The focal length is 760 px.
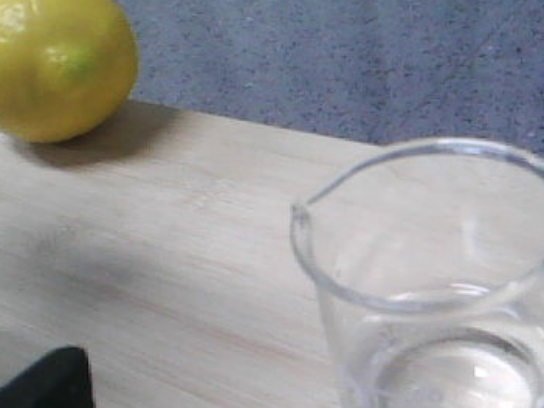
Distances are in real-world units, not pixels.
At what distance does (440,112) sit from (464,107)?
0.033 ft

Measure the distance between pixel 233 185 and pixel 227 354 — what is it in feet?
0.266

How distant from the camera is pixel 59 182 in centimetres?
28.6

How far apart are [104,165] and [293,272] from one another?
4.23 inches

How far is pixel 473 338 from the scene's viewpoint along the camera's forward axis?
164 millimetres

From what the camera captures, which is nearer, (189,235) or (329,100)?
(189,235)

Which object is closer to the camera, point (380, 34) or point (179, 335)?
point (179, 335)

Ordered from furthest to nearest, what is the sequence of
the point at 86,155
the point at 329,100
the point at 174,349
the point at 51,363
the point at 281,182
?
the point at 329,100, the point at 86,155, the point at 281,182, the point at 174,349, the point at 51,363

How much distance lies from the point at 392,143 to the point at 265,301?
11.5 centimetres

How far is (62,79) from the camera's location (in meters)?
0.273

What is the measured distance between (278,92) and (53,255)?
15.3 centimetres

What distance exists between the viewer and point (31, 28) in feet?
0.887

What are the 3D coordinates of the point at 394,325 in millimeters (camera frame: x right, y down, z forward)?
(27, 27, 165)

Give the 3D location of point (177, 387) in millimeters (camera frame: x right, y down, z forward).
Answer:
(-22, 44, 187)

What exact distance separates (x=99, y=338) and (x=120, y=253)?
0.038 meters

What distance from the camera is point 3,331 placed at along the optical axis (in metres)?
0.220

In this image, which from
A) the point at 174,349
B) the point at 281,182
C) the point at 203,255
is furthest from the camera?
the point at 281,182

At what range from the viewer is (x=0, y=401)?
0.328ft

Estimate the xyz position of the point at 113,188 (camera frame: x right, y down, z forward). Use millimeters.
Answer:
(-55, -6, 275)

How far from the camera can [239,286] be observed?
8.45 inches

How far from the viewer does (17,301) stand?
9.04 inches

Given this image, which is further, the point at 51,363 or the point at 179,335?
the point at 179,335

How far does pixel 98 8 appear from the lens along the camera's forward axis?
0.281 metres
